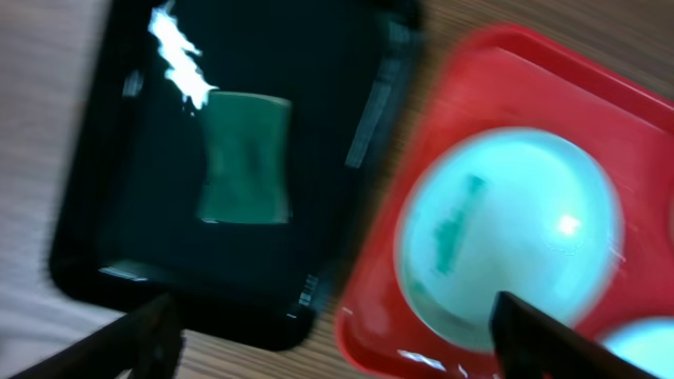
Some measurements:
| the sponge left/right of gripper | Left |
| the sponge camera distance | 257 millimeters |
